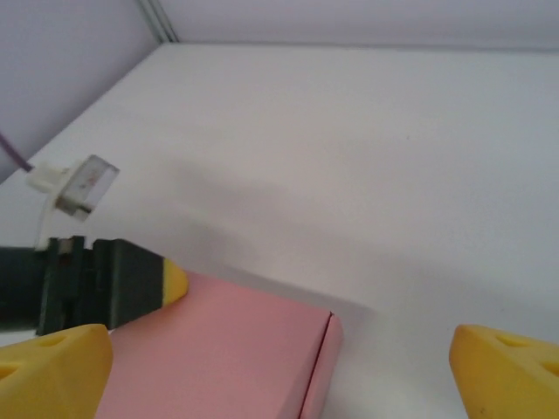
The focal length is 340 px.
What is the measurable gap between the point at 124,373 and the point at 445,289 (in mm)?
247

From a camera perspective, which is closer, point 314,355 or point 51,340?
point 51,340

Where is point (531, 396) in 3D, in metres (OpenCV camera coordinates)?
(0.049, 0.037, 0.066)

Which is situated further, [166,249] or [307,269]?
[166,249]

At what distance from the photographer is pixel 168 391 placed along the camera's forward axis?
222 millimetres

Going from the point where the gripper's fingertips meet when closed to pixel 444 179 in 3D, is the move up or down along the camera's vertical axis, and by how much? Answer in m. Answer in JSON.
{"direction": "up", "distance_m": 0.064}

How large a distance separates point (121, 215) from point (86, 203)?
0.194m

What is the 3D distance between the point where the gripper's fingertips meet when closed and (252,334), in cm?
15.0

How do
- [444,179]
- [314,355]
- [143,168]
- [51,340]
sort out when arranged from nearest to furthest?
[51,340], [314,355], [444,179], [143,168]

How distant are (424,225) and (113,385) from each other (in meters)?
0.277

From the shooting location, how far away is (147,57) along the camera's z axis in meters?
0.730

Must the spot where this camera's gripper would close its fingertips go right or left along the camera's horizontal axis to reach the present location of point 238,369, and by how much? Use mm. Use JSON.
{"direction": "left", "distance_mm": 28}

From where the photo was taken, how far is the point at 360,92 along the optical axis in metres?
0.451

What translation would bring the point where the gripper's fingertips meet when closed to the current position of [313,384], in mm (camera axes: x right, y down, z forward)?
(20, 78, 127)

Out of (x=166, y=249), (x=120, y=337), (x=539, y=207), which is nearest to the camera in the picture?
(x=120, y=337)

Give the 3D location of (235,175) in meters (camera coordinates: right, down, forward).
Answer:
(-0.056, -0.042, 0.420)

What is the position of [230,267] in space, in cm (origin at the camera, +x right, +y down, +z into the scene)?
(-5.0, 5.8, 33.9)

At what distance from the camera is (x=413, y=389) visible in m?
0.234

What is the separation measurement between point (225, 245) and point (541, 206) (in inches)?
11.46

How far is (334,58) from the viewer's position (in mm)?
518

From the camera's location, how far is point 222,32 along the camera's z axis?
706 mm

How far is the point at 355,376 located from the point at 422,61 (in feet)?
1.324

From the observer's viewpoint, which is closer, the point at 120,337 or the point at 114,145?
the point at 120,337

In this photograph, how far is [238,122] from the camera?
1.592ft

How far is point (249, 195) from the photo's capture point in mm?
392

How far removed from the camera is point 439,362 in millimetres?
239

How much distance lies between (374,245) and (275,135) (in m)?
0.207
